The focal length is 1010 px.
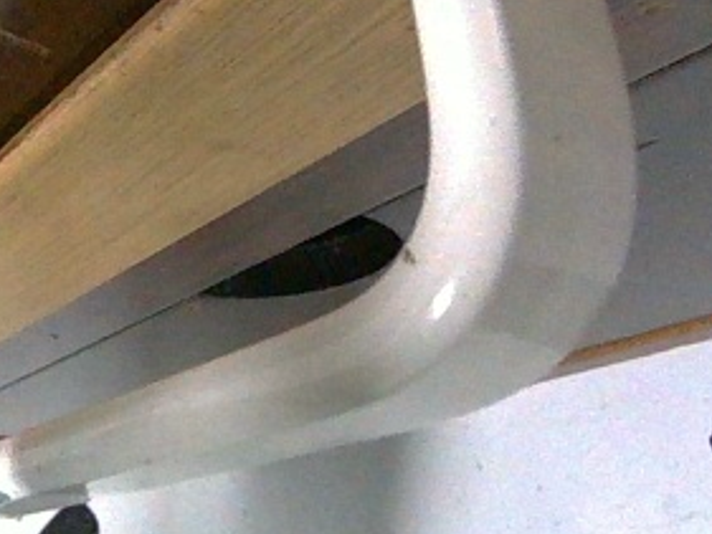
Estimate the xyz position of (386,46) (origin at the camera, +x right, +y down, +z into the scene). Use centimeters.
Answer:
(0.2, -1.7, 7.9)

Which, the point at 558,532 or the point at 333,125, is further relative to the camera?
the point at 558,532

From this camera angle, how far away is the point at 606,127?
64mm

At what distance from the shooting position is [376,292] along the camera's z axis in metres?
0.069

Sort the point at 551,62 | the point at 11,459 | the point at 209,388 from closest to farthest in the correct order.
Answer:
the point at 551,62
the point at 209,388
the point at 11,459

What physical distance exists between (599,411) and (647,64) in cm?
15.8

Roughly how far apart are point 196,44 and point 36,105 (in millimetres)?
22

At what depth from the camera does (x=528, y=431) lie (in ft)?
0.860

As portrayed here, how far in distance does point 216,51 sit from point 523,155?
0.093 ft

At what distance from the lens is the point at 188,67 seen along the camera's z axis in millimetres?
79

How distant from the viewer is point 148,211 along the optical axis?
10.7 centimetres

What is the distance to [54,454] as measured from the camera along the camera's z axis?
0.354 ft

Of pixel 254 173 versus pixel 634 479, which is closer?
pixel 254 173

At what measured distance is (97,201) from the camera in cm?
10.4

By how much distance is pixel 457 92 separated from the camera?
0.062 m

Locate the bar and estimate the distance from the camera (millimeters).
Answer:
(513, 183), 61 millimeters

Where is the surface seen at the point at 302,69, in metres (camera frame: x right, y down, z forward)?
(-0.004, -0.016, 0.081)

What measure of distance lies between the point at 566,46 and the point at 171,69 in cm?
3.2
